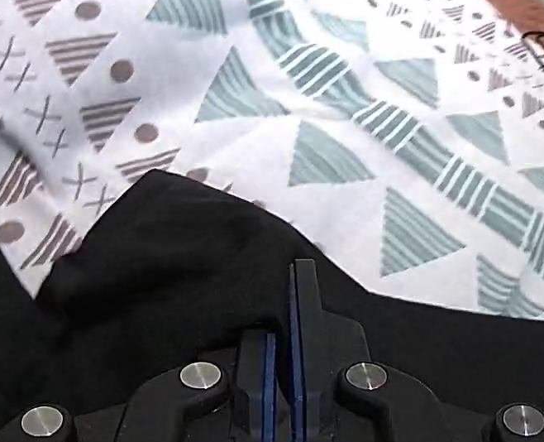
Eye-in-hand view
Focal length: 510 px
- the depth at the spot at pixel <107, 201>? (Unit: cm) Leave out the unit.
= 27.3
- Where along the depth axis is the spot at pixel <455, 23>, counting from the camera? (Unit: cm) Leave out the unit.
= 51.1
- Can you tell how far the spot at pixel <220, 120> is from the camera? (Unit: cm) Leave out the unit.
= 33.6
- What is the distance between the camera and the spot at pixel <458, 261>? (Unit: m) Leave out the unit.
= 0.320
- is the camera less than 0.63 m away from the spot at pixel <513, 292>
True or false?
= true
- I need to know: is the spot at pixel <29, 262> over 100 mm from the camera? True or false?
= true
